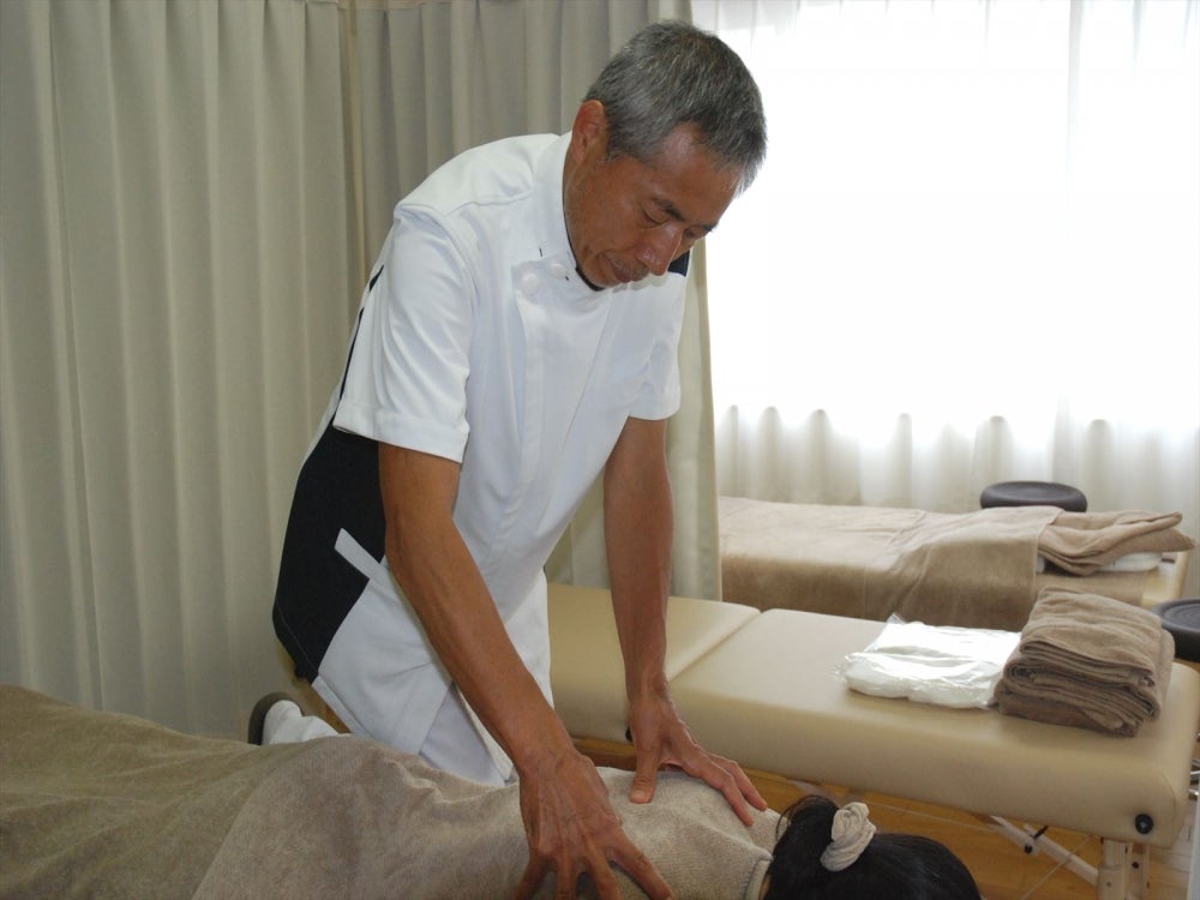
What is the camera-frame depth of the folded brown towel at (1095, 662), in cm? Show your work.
Edges: (1011, 654), (1166, 688)
Real span across the view ~ 28.0 cm
Apparent span = sqrt((1166 - 1011)**2 + (688 - 654)**2) = 159 px
Focal length ~ 1080 px
Depth = focal length * real span / apparent span = 1080 * 28.0 / 159 = 190.2 cm
